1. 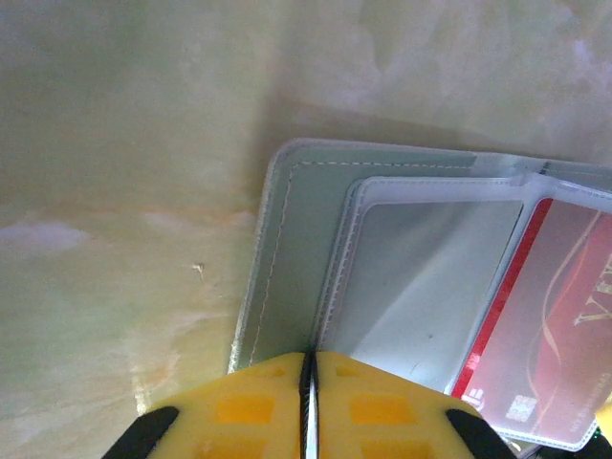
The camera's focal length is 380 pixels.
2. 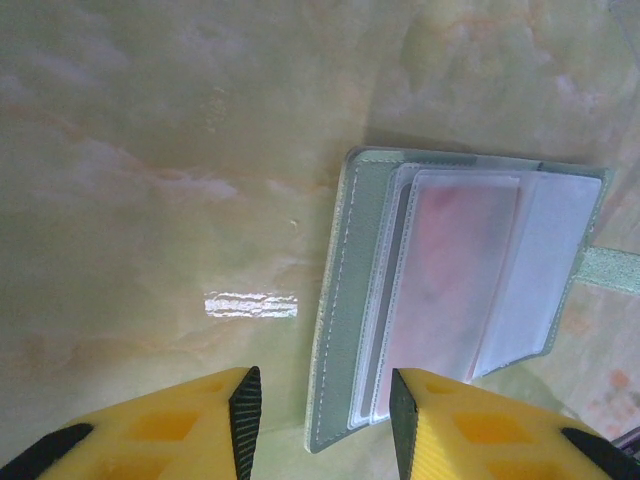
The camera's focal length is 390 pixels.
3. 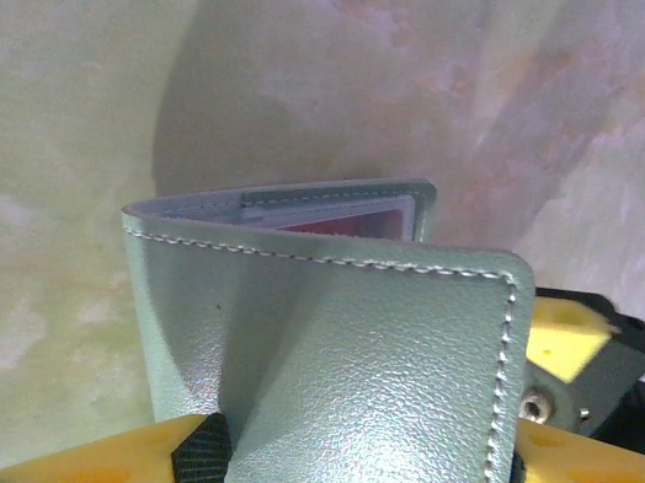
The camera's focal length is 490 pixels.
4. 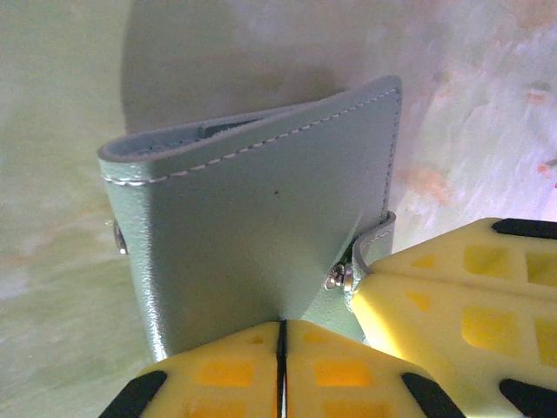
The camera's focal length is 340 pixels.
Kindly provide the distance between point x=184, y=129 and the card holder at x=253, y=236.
I get 2.5 centimetres.

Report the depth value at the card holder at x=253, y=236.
Looks like 6.9 centimetres.

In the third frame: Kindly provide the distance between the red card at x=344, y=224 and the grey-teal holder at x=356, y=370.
That's roughly 5.4 centimetres.

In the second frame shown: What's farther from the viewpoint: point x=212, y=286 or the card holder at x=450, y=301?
The card holder at x=450, y=301 is farther.

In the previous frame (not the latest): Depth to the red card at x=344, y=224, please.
The depth is 12.3 centimetres.

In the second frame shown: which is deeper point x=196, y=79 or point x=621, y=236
Point x=621, y=236.

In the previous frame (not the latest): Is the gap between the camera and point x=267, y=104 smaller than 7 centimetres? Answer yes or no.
no

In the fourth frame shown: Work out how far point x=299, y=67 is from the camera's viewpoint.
7.9 centimetres.

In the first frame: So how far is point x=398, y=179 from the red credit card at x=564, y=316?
Roughly 8.6 centimetres.

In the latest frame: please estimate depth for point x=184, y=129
Approximately 6.3 centimetres.

